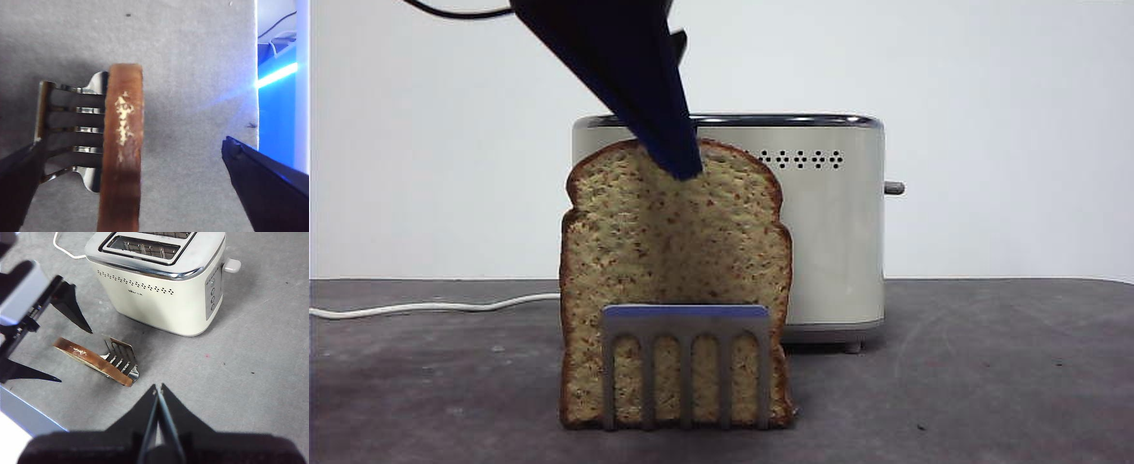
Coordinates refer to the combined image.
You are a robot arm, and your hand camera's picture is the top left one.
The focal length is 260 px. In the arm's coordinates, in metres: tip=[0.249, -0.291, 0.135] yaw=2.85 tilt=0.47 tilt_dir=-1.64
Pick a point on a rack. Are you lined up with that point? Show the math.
Rack: at (70, 128)
Where the gripper would land: (135, 146)
Error right in the image ~ -0.078 m
Error up in the image ~ 0.006 m
Image right, in the arm's axes = (cos(yaw), sin(yaw)) = (cos(2.85), sin(2.85)) = (-0.958, 0.287)
Image up, in the arm's axes = (-sin(yaw), cos(yaw)) = (-0.287, -0.958)
Move = error right * image right + error up * image up = -0.078 * (-0.958, 0.287) + 0.006 * (-0.287, -0.958) = (0.073, -0.028) m
Goal = tip + move = (0.249, -0.291) + (0.073, -0.028) = (0.322, -0.319) m
Distance to move = sqrt(0.073**2 + (-0.028)**2) = 0.078 m
Lined up (within 0.02 m)? 0.078 >= 0.02, so no
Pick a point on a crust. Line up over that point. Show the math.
Crust: at (123, 145)
Where the gripper would land: (135, 146)
Error right in the image ~ -0.004 m
Error up in the image ~ 0.002 m
Image right, in the arm's axes = (cos(yaw), sin(yaw)) = (cos(2.85), sin(2.85)) = (-0.958, 0.287)
Image up, in the arm's axes = (-sin(yaw), cos(yaw)) = (-0.287, -0.958)
Move = error right * image right + error up * image up = -0.004 * (-0.958, 0.287) + 0.002 * (-0.287, -0.958) = (0.003, -0.003) m
Goal = tip + move = (0.249, -0.291) + (0.003, -0.003) = (0.252, -0.294) m
Distance to move = sqrt(0.003**2 + (-0.003)**2) = 0.004 m
Lined up before moving (within 0.02 m)? 0.004 < 0.02, so yes
